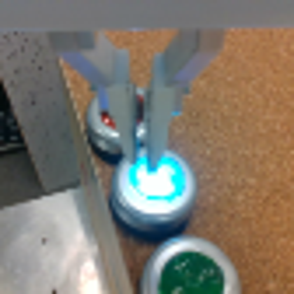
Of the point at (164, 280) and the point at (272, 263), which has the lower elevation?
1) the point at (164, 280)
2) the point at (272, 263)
2)
